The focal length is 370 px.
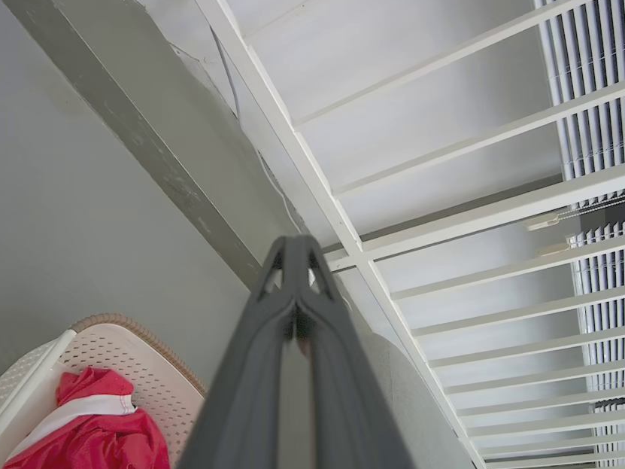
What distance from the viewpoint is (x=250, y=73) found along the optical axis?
687 mm

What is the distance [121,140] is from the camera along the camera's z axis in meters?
0.646

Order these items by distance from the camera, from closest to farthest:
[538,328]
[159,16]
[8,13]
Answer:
[8,13] → [159,16] → [538,328]

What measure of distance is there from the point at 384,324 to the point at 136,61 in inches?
46.59

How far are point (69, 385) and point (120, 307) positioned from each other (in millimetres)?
148

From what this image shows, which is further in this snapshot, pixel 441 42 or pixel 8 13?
pixel 441 42

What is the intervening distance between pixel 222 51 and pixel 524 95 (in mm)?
753

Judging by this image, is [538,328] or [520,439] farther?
[520,439]

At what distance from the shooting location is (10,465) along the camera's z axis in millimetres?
336

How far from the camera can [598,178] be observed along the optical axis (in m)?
0.815

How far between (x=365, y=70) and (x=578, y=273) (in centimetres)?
77.3

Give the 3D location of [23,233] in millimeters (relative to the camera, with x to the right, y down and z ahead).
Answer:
(-385, -1, 450)

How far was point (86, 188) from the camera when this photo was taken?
0.558m

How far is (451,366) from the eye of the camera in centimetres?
128.1

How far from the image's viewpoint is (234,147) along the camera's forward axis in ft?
2.926

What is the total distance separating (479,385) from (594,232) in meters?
0.681

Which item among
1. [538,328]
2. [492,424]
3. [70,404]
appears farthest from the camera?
[492,424]

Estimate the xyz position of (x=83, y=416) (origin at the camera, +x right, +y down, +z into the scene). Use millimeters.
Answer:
(-262, 210, 396)

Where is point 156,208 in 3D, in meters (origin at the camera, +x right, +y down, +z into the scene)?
(-0.302, -0.051, 0.688)

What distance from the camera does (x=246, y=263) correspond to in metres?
0.834

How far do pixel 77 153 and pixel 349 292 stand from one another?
3.175 feet

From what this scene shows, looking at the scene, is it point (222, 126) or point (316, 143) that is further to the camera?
point (316, 143)

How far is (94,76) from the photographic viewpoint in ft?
1.884
